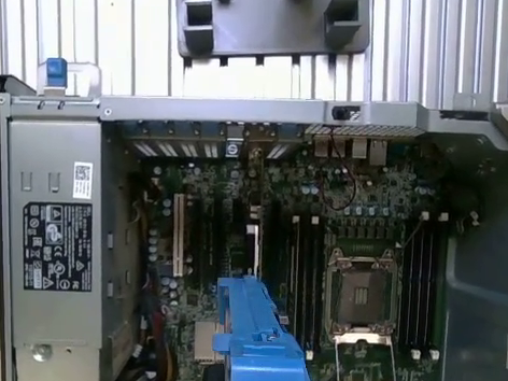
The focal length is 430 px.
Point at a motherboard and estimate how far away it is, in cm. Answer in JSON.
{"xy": [340, 221], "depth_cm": 45.7}
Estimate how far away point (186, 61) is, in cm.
46.5
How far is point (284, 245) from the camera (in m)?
0.456
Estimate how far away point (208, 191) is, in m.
0.455
